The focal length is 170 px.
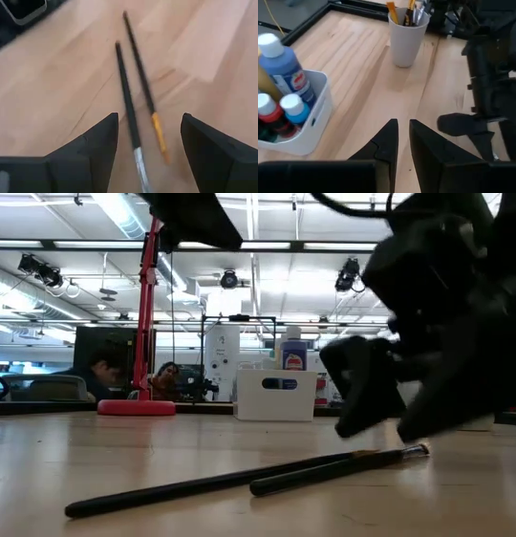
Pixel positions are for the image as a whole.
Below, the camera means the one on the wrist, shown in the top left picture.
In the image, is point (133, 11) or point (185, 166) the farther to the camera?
point (133, 11)

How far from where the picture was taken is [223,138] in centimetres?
7.2

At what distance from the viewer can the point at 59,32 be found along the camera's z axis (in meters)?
0.19

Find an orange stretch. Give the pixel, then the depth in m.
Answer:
(158, 129), 0.119 m

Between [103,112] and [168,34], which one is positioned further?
[168,34]

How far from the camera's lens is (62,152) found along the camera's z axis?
61 millimetres

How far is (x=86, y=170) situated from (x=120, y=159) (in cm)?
5.9

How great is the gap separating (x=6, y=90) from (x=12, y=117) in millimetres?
29

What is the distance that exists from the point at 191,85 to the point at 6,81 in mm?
159

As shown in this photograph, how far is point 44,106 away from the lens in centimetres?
13.8

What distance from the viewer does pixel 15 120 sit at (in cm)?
13.3

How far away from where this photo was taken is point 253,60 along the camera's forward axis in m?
0.15

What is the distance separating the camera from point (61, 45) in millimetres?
176

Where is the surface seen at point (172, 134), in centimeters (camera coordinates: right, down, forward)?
(3.0, 2.6, 11.7)

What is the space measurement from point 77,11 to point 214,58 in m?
0.16

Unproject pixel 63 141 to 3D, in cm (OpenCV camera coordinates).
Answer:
(-4.5, 3.1, 12.1)

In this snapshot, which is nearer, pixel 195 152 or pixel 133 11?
pixel 195 152

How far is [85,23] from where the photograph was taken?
193mm

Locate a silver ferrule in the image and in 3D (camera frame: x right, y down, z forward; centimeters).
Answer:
[139,162], at (0.7, 4.1, 10.9)
